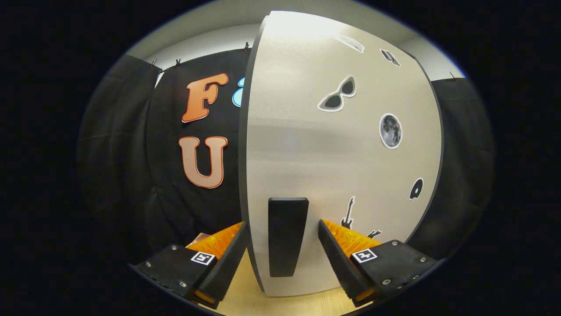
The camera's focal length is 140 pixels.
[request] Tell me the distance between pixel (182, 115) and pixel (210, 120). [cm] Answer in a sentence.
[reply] distance from pixel (182, 115) to pixel (210, 120) is roughly 21.1 centimetres
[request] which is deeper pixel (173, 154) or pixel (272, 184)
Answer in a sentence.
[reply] Of pixel (173, 154) and pixel (272, 184), the one farther from the camera is pixel (173, 154).
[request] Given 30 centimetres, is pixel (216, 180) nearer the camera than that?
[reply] No
